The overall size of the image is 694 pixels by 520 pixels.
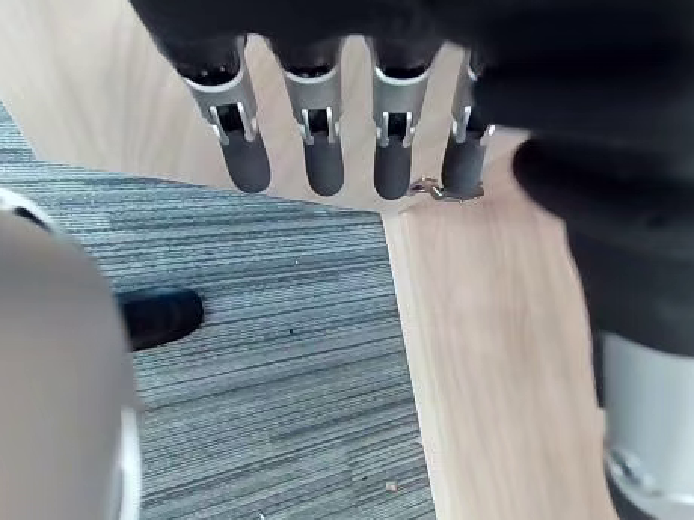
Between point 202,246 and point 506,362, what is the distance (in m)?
0.464

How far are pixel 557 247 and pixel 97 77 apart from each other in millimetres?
671

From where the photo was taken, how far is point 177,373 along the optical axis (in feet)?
1.863

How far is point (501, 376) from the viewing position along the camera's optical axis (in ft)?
2.176

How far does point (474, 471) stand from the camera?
0.624 meters

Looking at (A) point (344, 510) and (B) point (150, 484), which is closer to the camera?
(B) point (150, 484)

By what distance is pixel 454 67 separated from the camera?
316mm

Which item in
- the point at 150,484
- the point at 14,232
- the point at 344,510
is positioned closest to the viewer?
the point at 14,232

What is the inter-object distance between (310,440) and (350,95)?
45.2cm

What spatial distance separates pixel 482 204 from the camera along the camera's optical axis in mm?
689

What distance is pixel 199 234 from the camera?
0.609 metres

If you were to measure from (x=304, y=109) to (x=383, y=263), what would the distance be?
22.57 inches

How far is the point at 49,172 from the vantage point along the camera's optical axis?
560mm

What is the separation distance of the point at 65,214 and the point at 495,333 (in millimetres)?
587

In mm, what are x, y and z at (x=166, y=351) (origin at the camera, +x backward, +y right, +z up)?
(-569, -218, -112)

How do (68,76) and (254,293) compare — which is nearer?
(68,76)

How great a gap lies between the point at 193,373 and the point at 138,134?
290 mm

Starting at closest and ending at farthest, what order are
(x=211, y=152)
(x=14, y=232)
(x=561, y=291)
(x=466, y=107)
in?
(x=466, y=107)
(x=14, y=232)
(x=211, y=152)
(x=561, y=291)

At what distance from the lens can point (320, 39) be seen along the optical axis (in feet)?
0.255

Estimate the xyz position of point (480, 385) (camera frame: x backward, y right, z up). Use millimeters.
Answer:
(-649, 196, -183)

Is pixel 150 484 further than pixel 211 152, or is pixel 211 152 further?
pixel 150 484

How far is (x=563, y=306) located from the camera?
0.723m

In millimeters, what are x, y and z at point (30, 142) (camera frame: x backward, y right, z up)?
(-464, -303, 113)
